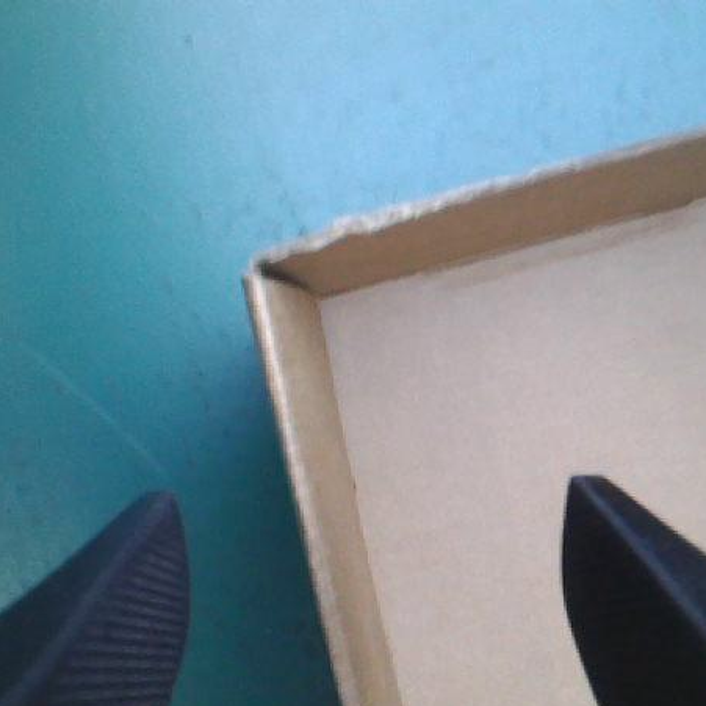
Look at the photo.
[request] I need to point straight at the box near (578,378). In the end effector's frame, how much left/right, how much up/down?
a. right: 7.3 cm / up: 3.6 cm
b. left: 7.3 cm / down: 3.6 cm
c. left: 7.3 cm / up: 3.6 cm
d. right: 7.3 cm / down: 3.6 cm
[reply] d
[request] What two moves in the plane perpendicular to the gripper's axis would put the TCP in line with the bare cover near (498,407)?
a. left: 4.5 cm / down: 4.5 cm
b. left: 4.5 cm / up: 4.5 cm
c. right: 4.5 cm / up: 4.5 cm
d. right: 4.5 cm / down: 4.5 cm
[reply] d
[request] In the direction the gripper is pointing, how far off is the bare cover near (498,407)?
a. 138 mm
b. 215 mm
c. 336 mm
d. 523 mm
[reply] a
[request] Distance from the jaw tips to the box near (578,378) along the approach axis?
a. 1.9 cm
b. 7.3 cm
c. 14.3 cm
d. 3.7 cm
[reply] c
